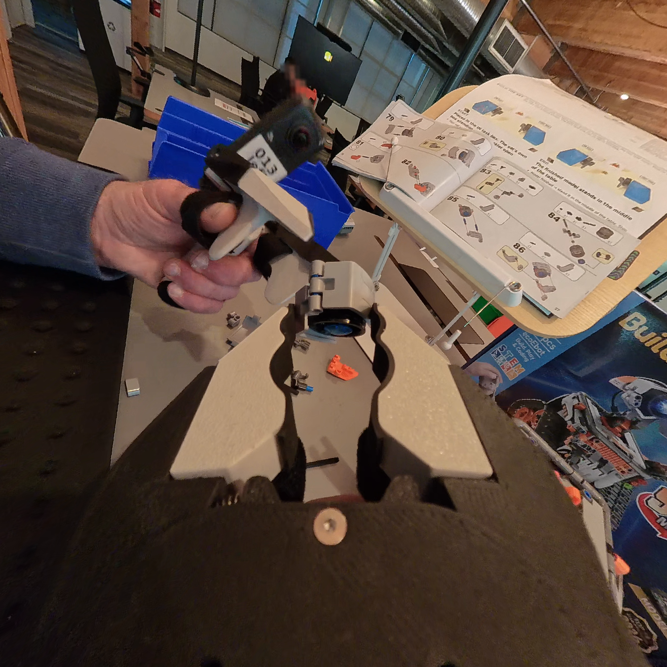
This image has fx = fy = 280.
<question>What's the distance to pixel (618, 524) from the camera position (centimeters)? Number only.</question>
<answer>27.4</answer>
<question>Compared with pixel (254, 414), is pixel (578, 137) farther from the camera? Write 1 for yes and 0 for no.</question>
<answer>1</answer>
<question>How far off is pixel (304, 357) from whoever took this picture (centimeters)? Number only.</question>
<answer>33.7</answer>
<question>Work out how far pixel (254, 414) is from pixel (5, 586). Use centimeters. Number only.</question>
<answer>16.9</answer>
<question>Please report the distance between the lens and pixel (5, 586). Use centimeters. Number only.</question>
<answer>12.8</answer>
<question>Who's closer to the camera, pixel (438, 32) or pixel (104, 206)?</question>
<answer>pixel (104, 206)</answer>
